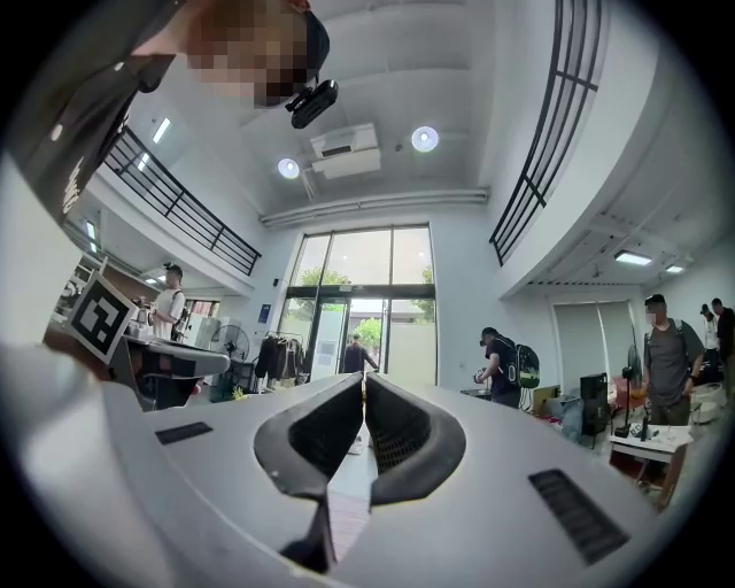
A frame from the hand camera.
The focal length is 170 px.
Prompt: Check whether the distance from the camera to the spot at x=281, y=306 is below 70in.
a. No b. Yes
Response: a. No

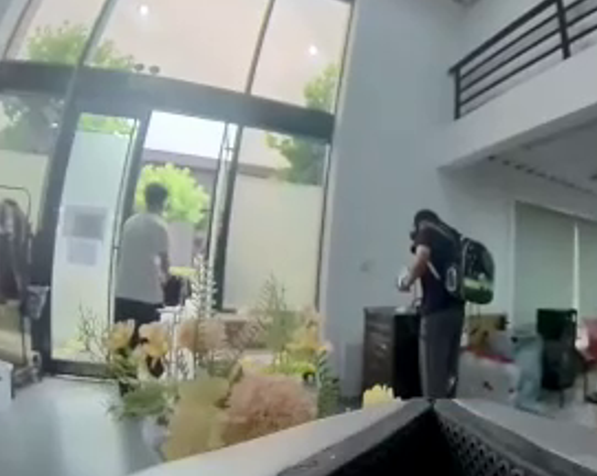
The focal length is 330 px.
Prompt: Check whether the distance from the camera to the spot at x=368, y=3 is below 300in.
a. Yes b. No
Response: a. Yes

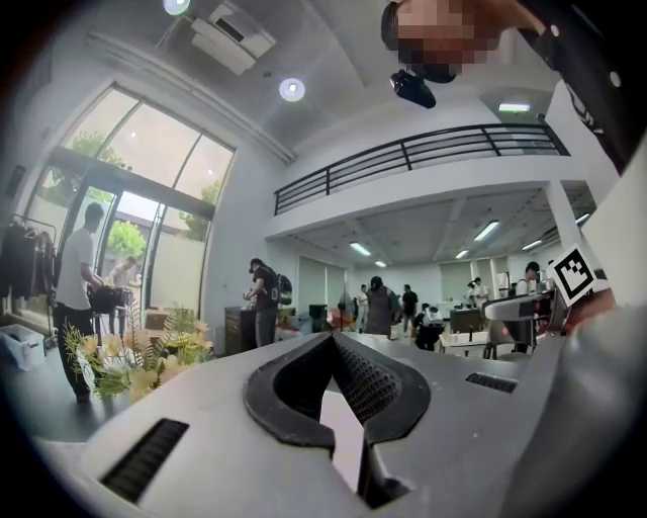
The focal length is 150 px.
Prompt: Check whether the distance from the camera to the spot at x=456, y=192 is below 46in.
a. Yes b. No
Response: b. No

